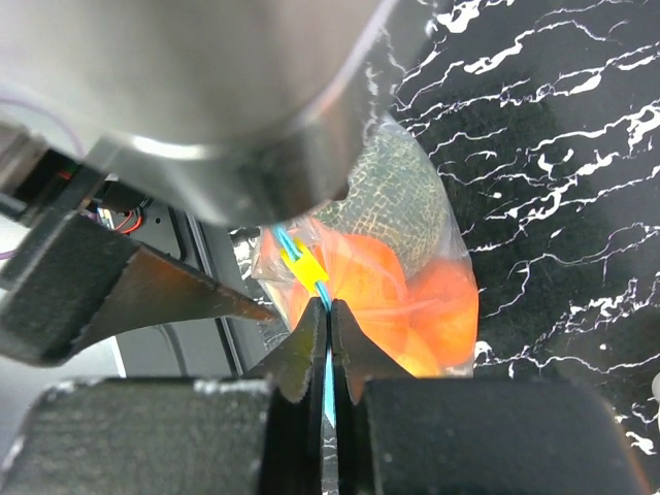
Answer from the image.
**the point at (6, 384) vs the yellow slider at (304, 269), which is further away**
the point at (6, 384)

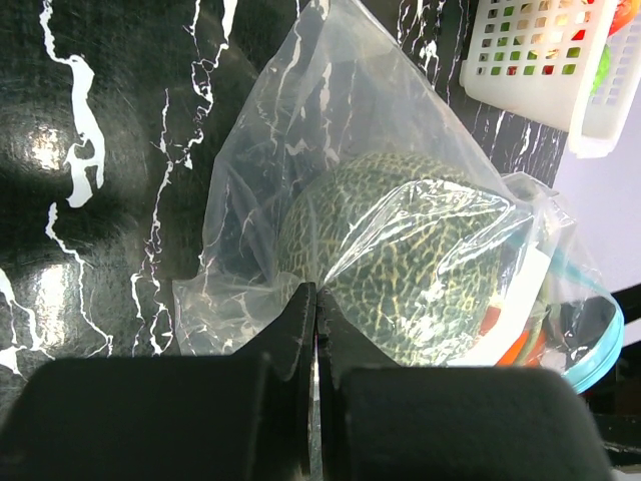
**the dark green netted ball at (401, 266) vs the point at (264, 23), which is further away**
the point at (264, 23)

